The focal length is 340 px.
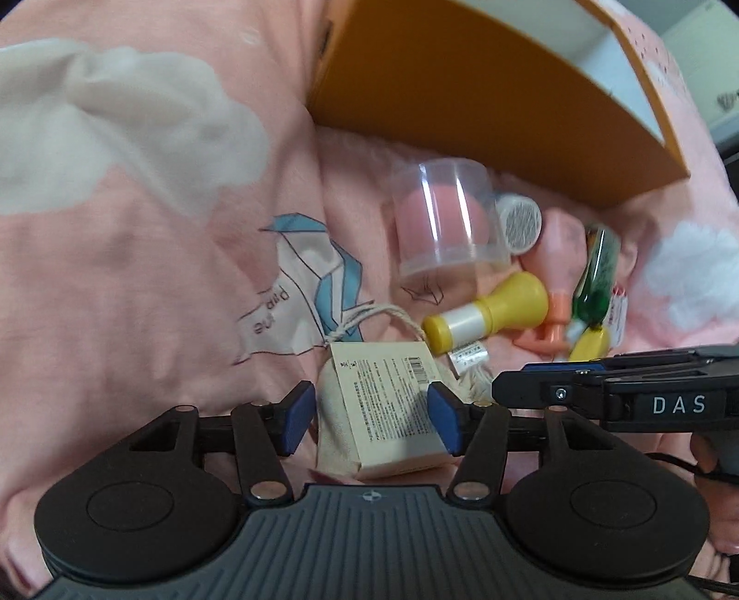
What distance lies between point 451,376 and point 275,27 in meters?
0.25

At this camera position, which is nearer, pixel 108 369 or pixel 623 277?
pixel 108 369

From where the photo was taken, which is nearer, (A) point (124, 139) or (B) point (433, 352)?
(A) point (124, 139)

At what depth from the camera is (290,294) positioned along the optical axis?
0.16 m

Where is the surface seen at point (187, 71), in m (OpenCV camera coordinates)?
(-0.079, -0.102, 0.107)

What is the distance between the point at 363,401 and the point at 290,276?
0.229 ft

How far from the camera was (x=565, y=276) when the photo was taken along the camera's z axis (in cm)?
21.4

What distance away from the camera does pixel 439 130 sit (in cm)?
19.3

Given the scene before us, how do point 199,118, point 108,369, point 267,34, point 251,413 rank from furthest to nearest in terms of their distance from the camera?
point 267,34
point 199,118
point 251,413
point 108,369

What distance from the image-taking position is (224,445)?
0.274 feet

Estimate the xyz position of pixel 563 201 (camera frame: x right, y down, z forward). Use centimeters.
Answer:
(17.0, -9.4, 26.1)

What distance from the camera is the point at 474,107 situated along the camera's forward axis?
16.7 cm

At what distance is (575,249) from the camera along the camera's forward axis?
0.21 m

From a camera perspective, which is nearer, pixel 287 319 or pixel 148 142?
pixel 148 142

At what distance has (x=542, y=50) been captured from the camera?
0.11m

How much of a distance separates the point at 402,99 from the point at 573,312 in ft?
0.61

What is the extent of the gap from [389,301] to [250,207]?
0.10m

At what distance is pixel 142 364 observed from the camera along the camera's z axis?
3.08 inches

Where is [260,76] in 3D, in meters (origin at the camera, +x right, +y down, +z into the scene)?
(-0.055, -0.115, 0.136)

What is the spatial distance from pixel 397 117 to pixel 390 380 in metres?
0.15

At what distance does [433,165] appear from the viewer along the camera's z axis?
175 mm

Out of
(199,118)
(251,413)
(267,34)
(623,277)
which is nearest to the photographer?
(251,413)

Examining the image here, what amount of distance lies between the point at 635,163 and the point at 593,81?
10.6 cm
